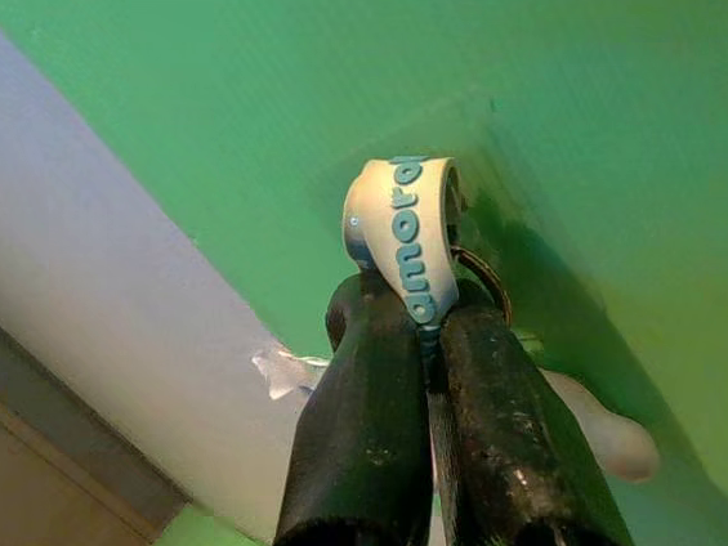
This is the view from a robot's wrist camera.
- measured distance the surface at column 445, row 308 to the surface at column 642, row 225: 3 centimetres
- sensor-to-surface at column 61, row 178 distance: 23 centimetres
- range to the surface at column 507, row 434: 6 centimetres
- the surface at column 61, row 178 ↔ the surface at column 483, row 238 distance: 21 centimetres
